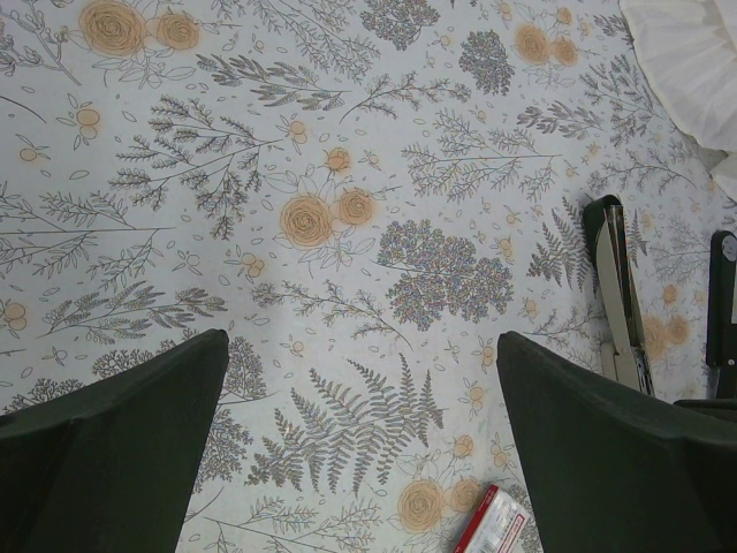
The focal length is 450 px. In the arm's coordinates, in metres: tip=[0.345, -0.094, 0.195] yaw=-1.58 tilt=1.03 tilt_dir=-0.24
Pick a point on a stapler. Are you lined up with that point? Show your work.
Stapler: pixel (625, 362)
Going straight down, the gripper lands at: (272, 336)
Gap right in the picture ≈ 0.318 m
Gap up in the picture ≈ -0.025 m
Picture right, in the arm's axes = (cos(yaw), sin(yaw)) = (cos(-1.58), sin(-1.58)) = (-0.009, -1.000)
Picture up, in the arm's axes = (-sin(yaw), cos(yaw)) = (1.000, -0.009)
Move = gap right × picture right + gap up × picture up = 0.318 × (-0.009, -1.000) + (-0.025) × (1.000, -0.009) = (-0.028, -0.318) m
Goal = tip + move = (0.345, -0.094) + (-0.028, -0.318) = (0.317, -0.412) m
Length of the move = √((-0.028)² + (-0.318)²) = 0.319 m
Lined up (within 0.02 m)? 0.319 ≥ 0.02, so no
